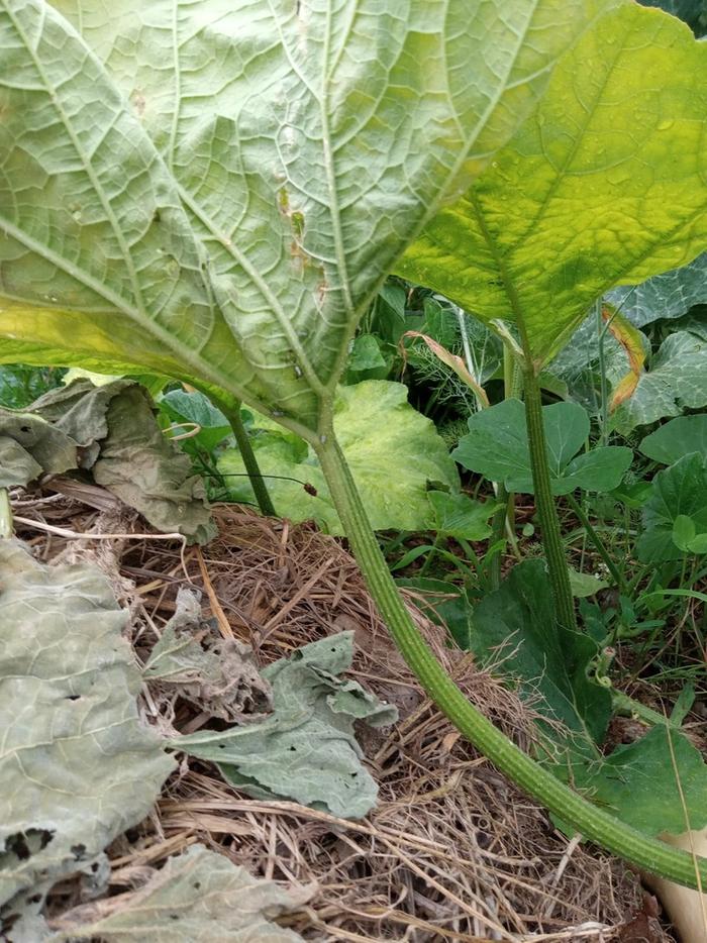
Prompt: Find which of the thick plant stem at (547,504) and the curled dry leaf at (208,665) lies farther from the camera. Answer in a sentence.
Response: The thick plant stem, it's more distant.

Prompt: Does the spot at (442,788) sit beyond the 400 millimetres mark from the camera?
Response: yep

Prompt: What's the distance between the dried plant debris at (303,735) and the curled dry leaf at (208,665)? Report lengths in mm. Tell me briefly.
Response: Somewhere around 67 millimetres.

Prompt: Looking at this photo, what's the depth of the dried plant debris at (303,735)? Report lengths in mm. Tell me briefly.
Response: Depth: 763 millimetres.

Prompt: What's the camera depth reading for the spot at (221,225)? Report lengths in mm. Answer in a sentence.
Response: The camera is 771 millimetres from the spot at (221,225).

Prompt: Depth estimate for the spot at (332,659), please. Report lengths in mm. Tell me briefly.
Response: Approximately 811 millimetres.

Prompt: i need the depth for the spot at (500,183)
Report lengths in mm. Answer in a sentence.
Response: I'd estimate 864 millimetres.

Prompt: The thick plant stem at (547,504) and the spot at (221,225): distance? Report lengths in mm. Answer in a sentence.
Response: I get 348 millimetres.

